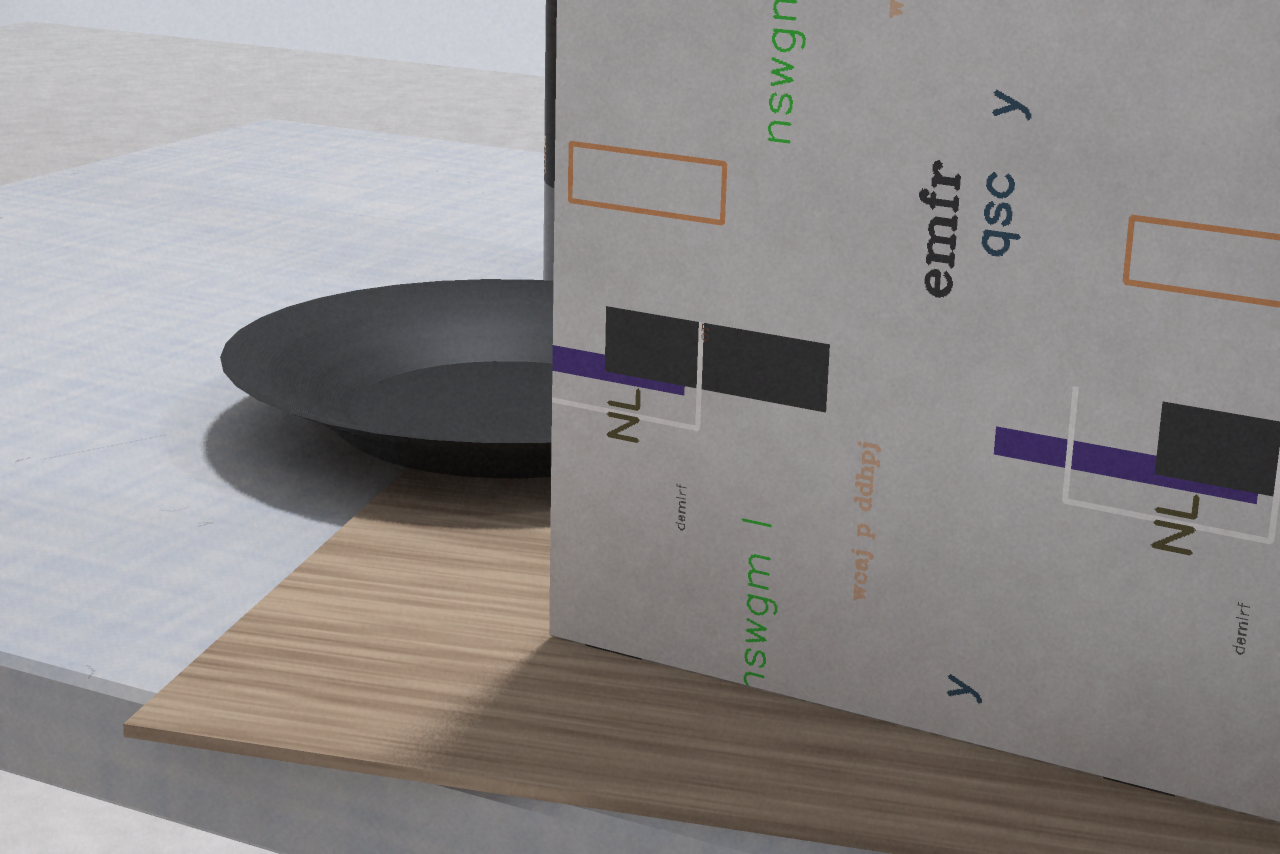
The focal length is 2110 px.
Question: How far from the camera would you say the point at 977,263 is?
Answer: Estimated at 362 millimetres.

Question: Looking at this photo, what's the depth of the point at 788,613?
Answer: Depth: 400 millimetres.

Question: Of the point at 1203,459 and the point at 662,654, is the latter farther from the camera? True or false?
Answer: True.

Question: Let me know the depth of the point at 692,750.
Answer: Close to 384 millimetres.

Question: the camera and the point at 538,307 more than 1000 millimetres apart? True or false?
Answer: False.

